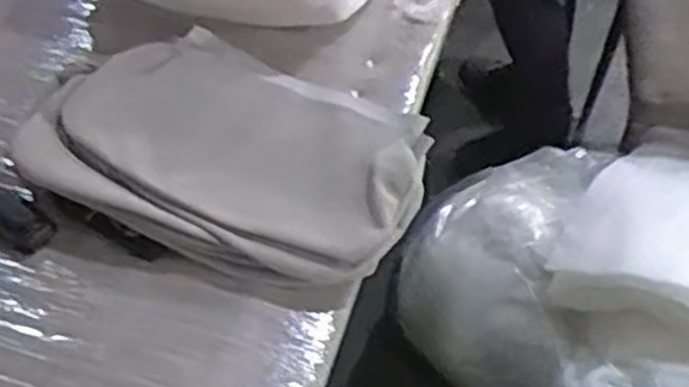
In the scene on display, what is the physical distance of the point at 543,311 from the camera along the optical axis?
4.645 feet

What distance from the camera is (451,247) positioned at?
152.3 cm

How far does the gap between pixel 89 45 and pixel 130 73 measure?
176mm

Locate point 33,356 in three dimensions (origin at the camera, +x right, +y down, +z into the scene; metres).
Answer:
(-0.318, 0.167, 0.850)

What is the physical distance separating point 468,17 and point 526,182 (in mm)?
927

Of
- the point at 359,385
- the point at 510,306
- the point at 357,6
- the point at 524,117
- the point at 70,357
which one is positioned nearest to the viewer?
the point at 70,357

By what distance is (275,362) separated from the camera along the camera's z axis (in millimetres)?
862

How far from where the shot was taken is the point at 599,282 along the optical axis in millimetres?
1335

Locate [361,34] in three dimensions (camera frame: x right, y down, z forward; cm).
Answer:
(2.5, -23.2, 122.8)

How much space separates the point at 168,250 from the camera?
937 mm

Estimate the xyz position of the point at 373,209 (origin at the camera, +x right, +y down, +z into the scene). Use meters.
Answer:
(0.033, 0.019, 0.960)

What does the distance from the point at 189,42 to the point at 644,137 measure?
942mm

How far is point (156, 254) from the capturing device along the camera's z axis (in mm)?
941

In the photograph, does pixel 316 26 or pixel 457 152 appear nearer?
pixel 316 26

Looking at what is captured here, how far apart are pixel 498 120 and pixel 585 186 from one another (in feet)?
1.94

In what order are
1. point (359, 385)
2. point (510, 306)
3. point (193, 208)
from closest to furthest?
1. point (193, 208)
2. point (510, 306)
3. point (359, 385)

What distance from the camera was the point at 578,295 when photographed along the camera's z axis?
4.533 ft

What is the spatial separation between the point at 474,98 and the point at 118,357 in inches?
59.33

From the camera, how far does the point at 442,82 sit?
7.734 ft

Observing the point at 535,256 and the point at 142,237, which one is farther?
the point at 535,256

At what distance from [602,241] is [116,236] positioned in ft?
2.77

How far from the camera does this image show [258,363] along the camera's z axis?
2.802ft

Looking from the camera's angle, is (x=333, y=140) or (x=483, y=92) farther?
(x=483, y=92)
